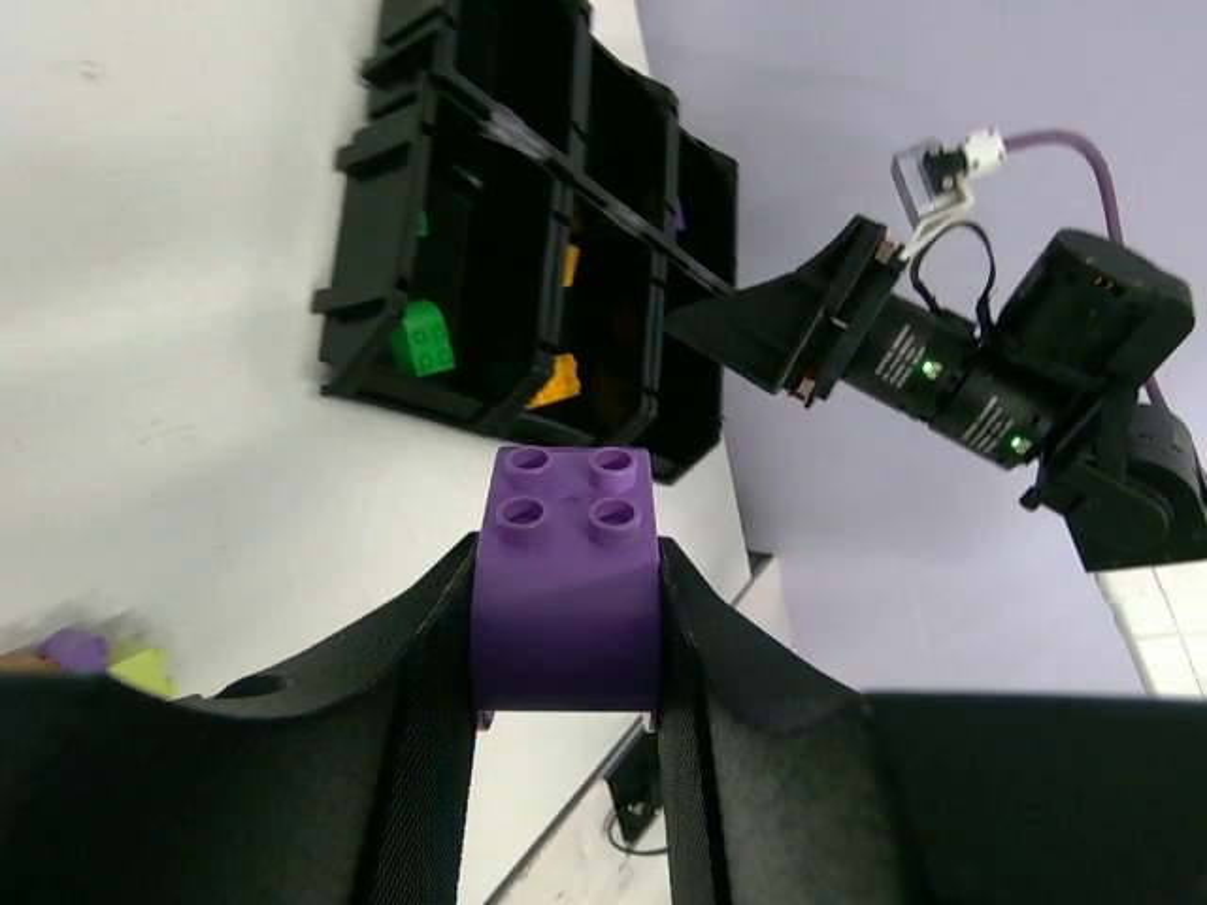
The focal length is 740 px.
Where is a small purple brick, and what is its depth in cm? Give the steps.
Pixel: (82, 651)
Opposite edges: (38, 650), (106, 650)
Apparent span = 106 - 38 = 68 px
True span ≈ 2.9 cm
Distance from the camera = focal length * true span / apparent span = 740 * 2.9 / 68 = 31.6 cm
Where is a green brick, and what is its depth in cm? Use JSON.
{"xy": [421, 347], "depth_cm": 46.3}
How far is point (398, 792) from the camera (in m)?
0.079
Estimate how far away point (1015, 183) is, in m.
0.620
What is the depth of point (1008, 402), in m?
0.361
